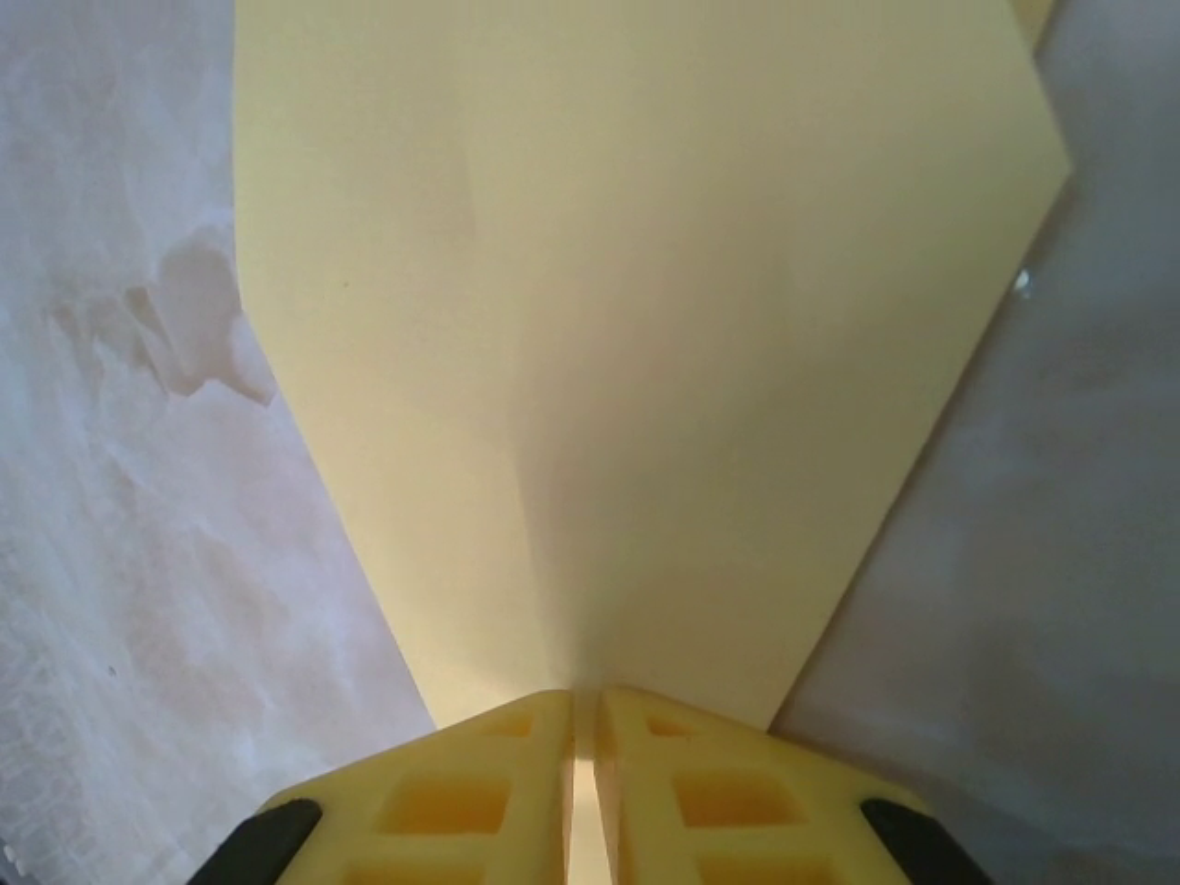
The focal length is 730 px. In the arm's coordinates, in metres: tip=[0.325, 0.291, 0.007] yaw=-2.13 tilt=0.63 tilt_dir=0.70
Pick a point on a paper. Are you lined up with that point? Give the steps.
Paper: at (646, 332)
Spot straight below the gripper: (595, 723)
Gap right in the picture: about 0.007 m
Gap up in the picture: about 0.051 m
Picture right, in the arm's axes = (cos(yaw), sin(yaw)) = (cos(-2.13), sin(-2.13)) = (-0.531, -0.848)
Picture up, in the arm's axes = (-sin(yaw), cos(yaw)) = (0.848, -0.531)
Move = gap right * picture right + gap up * picture up = 0.007 * (-0.531, -0.848) + 0.051 * (0.848, -0.531) = (0.040, -0.033) m
Goal = tip + move = (0.325, 0.291) + (0.040, -0.033) = (0.365, 0.258) m
Distance to move = sqrt(0.040^2 + (-0.033)^2) = 0.052 m
Lined up (within 0.02 m)? 0.052 >= 0.02, so no
